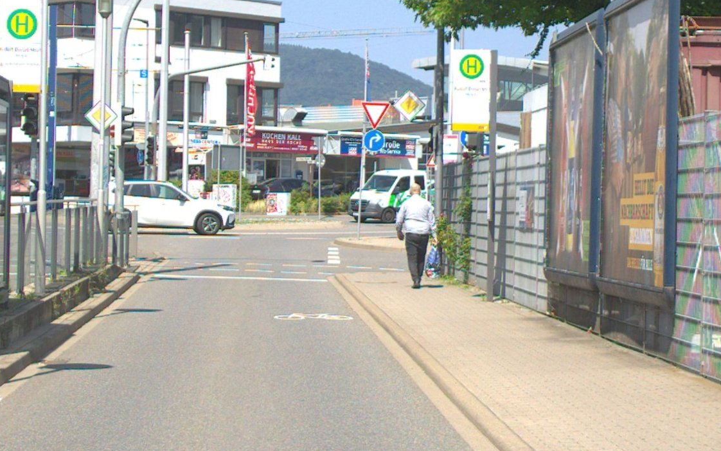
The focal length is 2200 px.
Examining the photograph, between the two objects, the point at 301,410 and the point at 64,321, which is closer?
the point at 301,410

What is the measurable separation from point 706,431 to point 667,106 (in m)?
6.35

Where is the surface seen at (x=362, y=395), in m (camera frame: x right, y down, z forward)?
(0.02, 1.30, 16.85)

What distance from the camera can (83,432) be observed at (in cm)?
1417

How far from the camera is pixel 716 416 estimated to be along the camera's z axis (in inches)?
571

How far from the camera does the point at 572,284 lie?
85.5 ft

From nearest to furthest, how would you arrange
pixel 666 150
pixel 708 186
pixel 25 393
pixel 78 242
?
pixel 25 393, pixel 708 186, pixel 666 150, pixel 78 242

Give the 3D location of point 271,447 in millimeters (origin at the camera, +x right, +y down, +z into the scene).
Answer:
(-542, 1340, 13396)

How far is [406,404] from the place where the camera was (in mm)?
16230

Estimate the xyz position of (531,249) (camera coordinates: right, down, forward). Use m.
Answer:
(2.33, 0.32, 30.19)

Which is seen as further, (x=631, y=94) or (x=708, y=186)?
(x=631, y=94)

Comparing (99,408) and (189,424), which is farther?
(99,408)

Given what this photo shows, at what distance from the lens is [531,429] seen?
46.0ft

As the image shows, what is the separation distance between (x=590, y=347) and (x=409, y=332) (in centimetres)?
366

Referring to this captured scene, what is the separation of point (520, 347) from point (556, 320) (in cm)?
416

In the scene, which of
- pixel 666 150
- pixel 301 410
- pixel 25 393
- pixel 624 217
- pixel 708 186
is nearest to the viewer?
pixel 301 410

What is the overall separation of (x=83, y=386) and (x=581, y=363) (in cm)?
438

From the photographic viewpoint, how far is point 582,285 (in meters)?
25.3

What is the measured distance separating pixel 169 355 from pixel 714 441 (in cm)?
826

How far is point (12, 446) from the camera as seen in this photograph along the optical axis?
1319cm

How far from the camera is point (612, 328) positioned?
74.9 ft

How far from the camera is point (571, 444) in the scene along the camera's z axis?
43.2 feet

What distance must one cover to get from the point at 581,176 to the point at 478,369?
22.8 feet
